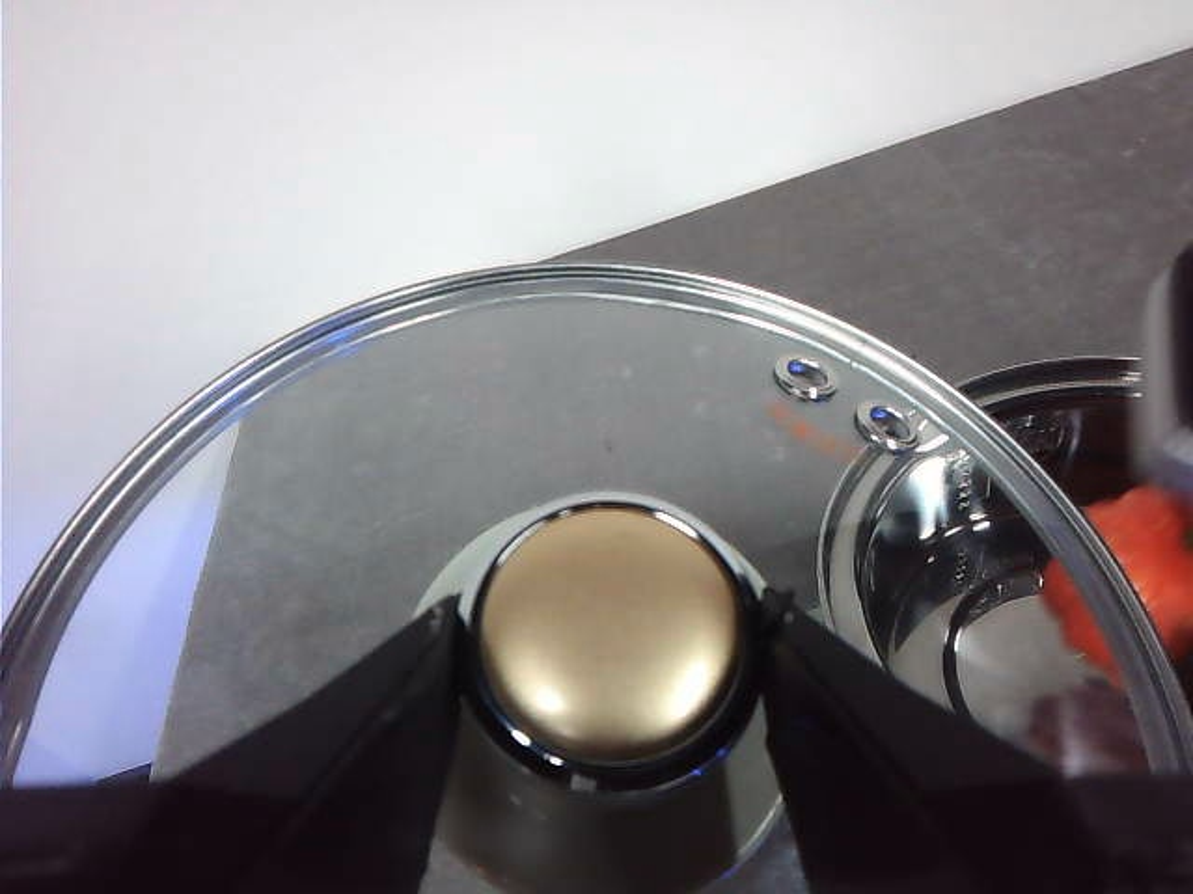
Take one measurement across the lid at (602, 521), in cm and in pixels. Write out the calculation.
Real size ≈ 21.3 cm
Opposite edges: (67, 527), (1081, 516)
Size in pixels = √((1081 − 67)² + (527 − 516)²) = 1014 px
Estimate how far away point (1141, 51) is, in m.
0.781
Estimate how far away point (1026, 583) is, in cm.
39.1
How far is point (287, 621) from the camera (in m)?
0.613
